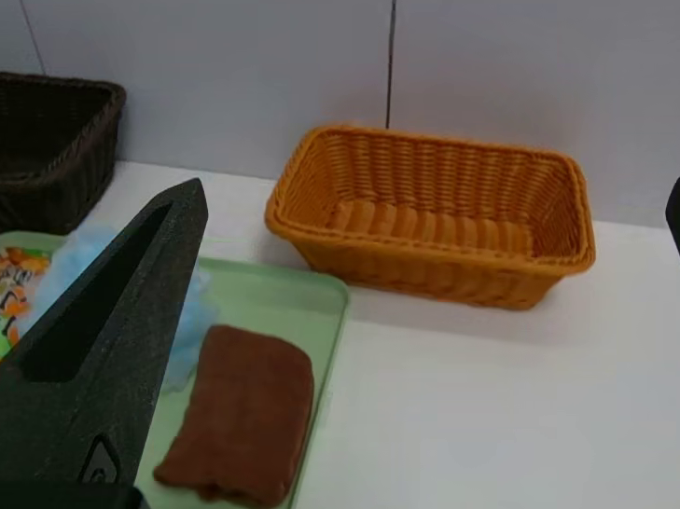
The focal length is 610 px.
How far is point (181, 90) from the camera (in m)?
0.680
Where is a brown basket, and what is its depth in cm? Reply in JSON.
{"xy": [441, 218], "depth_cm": 67.7}
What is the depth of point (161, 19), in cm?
62.6
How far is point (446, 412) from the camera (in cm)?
48.8
